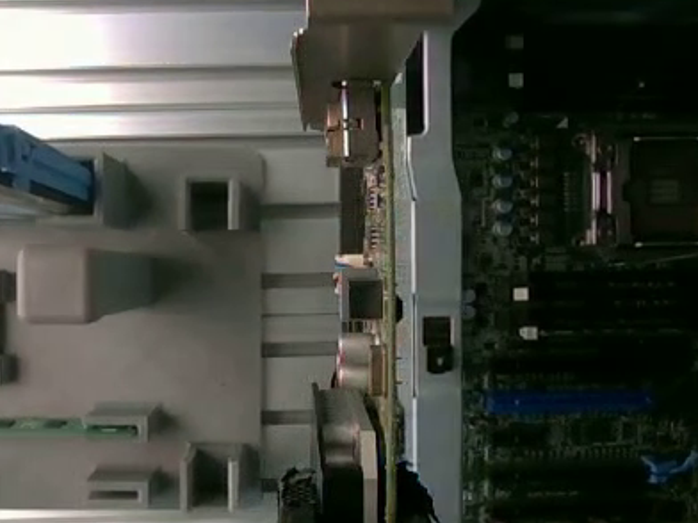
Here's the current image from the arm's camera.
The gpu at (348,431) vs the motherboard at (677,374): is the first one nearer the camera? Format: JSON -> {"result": true}
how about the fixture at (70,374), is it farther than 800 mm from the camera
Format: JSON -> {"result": false}
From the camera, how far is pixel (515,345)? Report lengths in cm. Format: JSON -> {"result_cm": 39.1}
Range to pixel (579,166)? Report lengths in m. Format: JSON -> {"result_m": 0.395}
